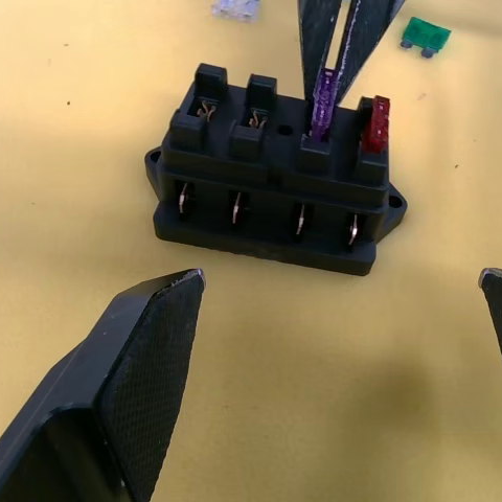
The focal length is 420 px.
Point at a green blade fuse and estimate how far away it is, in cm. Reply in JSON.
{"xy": [425, 35], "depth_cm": 18.6}
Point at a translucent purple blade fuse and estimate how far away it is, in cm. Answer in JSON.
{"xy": [324, 104], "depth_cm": 11.5}
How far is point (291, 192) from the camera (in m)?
0.115
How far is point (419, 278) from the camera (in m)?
0.129
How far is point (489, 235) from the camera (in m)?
0.139
